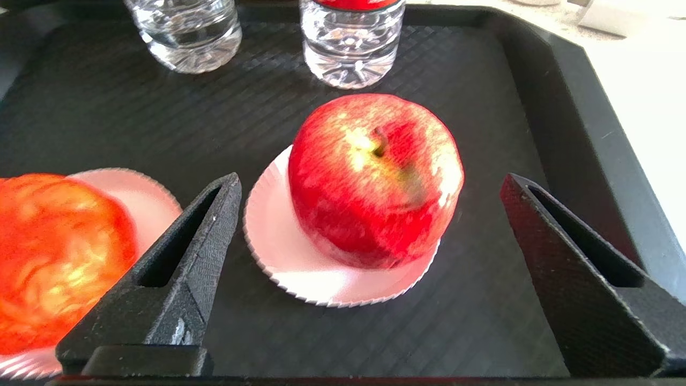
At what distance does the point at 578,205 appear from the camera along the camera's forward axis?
0.759ft

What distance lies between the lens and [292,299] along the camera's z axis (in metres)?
0.200

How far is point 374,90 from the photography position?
287mm

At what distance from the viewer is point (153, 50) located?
28.0cm

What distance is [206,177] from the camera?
0.241 metres

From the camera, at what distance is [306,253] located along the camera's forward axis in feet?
0.676

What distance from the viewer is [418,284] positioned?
8.33 inches
